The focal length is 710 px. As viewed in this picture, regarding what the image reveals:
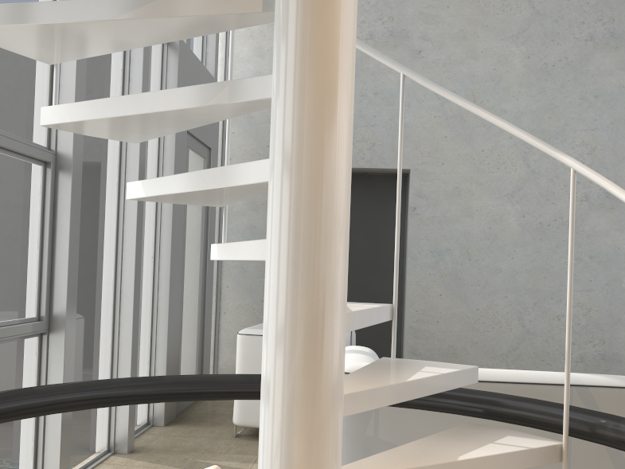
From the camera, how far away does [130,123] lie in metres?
2.14

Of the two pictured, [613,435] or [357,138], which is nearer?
[613,435]

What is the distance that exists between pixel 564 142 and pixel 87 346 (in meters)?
4.82

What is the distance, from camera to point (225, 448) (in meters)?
4.28

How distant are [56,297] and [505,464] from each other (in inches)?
83.3

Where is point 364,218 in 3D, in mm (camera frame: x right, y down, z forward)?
(520, -159, 7116)

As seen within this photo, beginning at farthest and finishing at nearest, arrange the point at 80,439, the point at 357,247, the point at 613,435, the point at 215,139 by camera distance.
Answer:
1. the point at 357,247
2. the point at 215,139
3. the point at 80,439
4. the point at 613,435

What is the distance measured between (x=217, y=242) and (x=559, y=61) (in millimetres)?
3653

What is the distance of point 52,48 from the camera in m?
2.09

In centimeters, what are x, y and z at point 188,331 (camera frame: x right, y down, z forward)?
(-97, 76, 550)

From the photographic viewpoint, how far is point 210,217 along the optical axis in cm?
601

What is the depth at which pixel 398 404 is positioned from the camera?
267 centimetres

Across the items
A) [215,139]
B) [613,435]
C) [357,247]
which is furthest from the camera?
[357,247]

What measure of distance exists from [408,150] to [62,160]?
13.5 ft

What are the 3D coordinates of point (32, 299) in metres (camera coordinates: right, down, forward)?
(-1.24, 0.29, 3.12)

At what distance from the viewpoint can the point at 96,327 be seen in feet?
12.7

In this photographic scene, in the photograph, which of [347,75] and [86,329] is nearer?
[347,75]

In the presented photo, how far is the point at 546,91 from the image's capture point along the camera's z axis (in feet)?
21.9

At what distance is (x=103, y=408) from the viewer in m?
3.99

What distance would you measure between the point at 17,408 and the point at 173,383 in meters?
0.58

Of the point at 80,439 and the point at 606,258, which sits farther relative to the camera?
the point at 606,258

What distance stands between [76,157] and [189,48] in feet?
7.17

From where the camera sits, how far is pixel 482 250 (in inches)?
262
